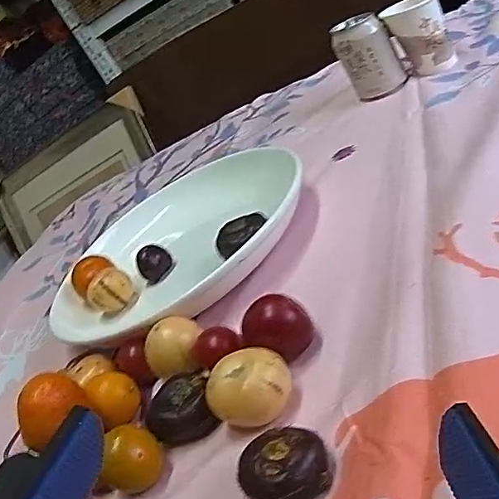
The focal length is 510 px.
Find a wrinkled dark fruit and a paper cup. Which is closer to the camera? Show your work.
Wrinkled dark fruit: at (254, 225), depth ≈ 36.9 cm
Paper cup: at (415, 19), depth ≈ 48.7 cm
Compare the depths: 36.9 < 48.7
Answer: wrinkled dark fruit
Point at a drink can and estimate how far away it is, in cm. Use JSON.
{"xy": [360, 41], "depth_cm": 51.1}
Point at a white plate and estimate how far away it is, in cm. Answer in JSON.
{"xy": [185, 217], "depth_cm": 51.5}
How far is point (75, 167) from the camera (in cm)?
146.8
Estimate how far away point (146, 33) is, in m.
1.33
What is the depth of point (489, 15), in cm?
57.2
